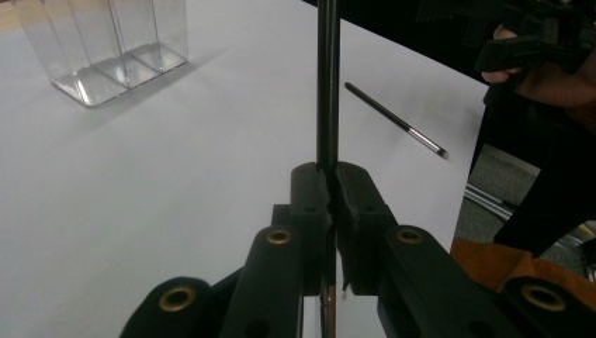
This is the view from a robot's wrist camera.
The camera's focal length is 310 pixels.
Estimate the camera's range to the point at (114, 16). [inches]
The distance from the camera to the point at (114, 16) is 9.9 inches.
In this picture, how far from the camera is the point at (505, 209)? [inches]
The point at (505, 209) appears at a camera distance of 47.2 inches.
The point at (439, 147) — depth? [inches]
Looking through the camera, the point at (439, 147) is about 13.8 inches away.
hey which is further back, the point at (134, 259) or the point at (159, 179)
Of the point at (134, 259) and the point at (159, 179), the one with the larger depth is the point at (159, 179).
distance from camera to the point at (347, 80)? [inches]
The distance from the camera to the point at (347, 80) is 16.1 inches.
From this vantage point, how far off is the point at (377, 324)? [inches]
Seen from the camera, the point at (377, 324) lies at a depth of 8.4 inches.
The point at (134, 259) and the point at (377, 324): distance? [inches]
The vector from the point at (134, 259) to the point at (377, 324) has a length of 6.8 inches.
